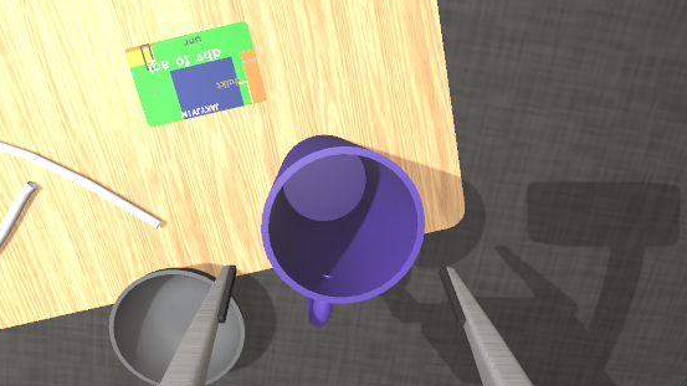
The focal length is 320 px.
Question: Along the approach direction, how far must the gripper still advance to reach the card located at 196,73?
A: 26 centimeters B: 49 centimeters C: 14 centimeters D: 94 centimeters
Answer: C

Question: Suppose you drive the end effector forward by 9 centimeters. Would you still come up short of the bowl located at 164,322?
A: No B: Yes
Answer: A

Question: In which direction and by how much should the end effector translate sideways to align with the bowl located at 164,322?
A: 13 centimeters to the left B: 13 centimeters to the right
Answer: A

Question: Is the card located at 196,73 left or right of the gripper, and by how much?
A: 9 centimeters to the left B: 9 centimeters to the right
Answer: A

